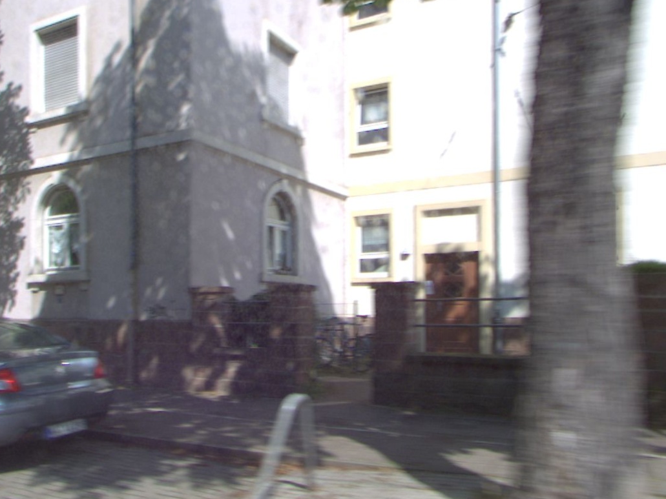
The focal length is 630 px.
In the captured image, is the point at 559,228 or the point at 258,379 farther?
the point at 258,379

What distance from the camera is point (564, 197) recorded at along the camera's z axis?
354cm

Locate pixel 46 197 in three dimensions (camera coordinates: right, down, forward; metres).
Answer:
(-5.59, -0.99, 11.99)

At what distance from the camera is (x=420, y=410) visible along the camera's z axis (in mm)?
8314

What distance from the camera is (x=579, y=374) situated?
137 inches

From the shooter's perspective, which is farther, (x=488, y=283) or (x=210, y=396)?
(x=488, y=283)

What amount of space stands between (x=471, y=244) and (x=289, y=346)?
6.35m

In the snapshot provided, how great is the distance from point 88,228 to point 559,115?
9611 mm

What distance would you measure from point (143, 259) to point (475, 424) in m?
6.16

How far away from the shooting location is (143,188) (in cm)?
1083

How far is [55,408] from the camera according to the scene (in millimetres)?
5746

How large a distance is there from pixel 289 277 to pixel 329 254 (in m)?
2.03

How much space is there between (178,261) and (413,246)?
6321 mm

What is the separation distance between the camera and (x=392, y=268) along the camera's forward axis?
1510 cm

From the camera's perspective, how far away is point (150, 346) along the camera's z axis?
34.3 feet

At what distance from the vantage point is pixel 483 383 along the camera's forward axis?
8.04 metres

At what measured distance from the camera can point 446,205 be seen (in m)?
14.6

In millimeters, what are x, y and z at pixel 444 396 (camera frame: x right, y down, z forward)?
(1423, 1822, 8190)

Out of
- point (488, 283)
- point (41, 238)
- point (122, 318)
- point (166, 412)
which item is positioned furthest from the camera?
point (488, 283)

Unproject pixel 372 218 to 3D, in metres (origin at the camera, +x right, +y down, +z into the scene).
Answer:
(0.92, -0.69, 15.61)

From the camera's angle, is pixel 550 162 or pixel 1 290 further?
pixel 1 290

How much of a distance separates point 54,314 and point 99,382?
19.6 feet

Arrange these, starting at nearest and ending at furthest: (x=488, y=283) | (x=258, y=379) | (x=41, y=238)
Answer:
(x=258, y=379) < (x=41, y=238) < (x=488, y=283)
